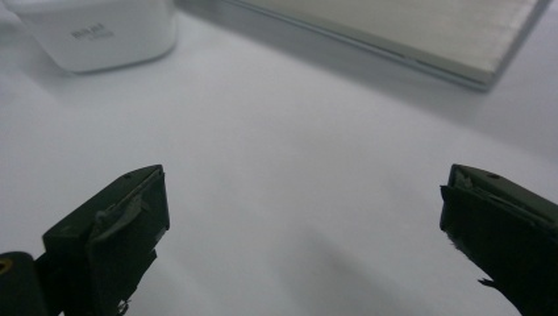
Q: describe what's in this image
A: A wrist-camera view of two dark gripper fingers over a white surface, with part of a white container at the top left and a flat pale panel-like object at the top right.
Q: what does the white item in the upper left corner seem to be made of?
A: It seems to be made of smooth white plastic.
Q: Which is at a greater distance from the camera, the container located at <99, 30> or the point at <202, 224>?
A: The container located at <99, 30>.
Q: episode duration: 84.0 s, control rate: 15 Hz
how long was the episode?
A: 84.0 s
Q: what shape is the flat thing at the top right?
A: It looks like a flat rectangle with straight edges, partly cut off by the frame.
